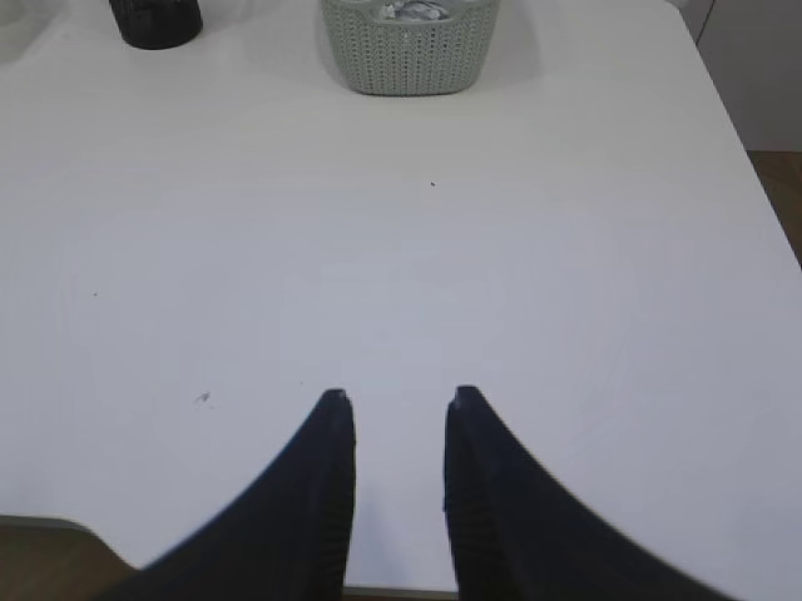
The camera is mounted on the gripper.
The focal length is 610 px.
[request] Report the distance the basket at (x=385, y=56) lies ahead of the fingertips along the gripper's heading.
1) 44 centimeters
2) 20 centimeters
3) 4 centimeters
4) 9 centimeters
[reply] 1)
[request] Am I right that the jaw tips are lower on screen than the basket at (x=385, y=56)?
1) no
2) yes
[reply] 2)
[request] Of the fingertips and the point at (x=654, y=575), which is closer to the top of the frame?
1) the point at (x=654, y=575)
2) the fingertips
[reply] 2)
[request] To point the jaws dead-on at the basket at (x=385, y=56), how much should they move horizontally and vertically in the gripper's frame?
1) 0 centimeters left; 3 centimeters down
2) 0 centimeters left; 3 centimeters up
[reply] 2)
